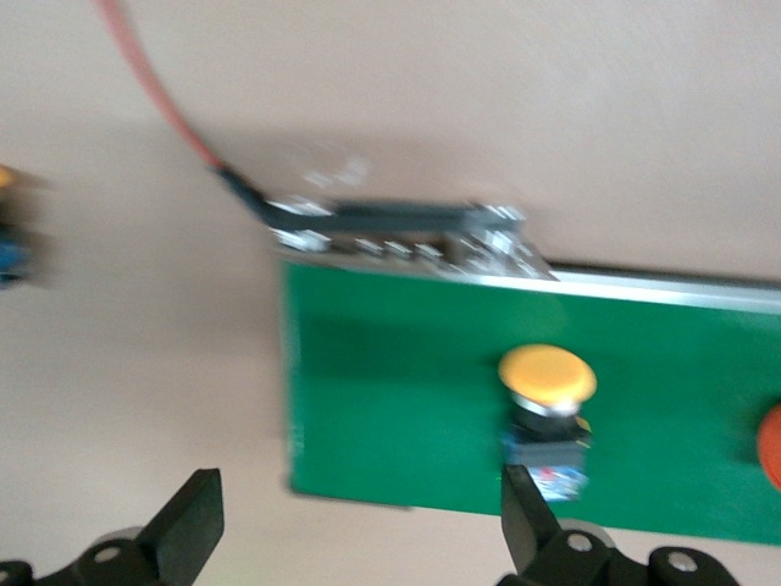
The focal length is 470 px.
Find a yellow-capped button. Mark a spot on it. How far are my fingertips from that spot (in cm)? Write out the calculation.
Where the fingertips would meet: at (364, 477), depth ≈ 16.4 cm
Yellow-capped button: at (543, 372), depth ≈ 23.2 cm
Ahead = object depth − fingertip depth = 23.2 − 16.4 = 6.8 cm
Right of the fingertips ≈ 8.4 cm
Down from the fingertips ≈ -2.6 cm
Straight-line distance = √(ahead² + right² + down²) = √(6.8² + 8.4² + (-2.6)²) = 11.1 cm
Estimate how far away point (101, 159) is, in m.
0.285
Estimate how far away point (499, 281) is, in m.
0.224
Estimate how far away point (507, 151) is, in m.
0.267
